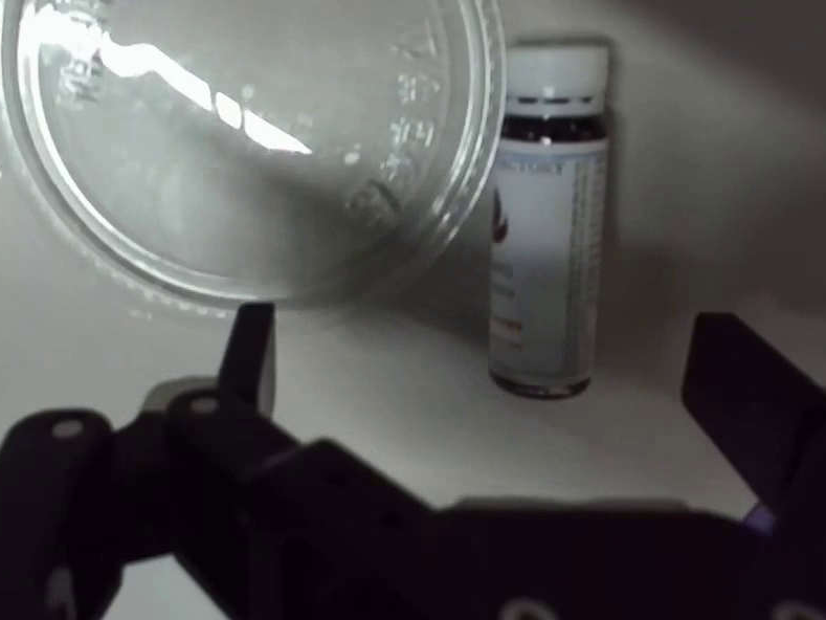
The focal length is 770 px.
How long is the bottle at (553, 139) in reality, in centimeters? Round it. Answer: 8 centimeters end to end.
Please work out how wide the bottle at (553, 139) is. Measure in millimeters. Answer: Just about 24 millimeters.
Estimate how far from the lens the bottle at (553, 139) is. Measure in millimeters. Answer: I'd estimate 167 millimeters.
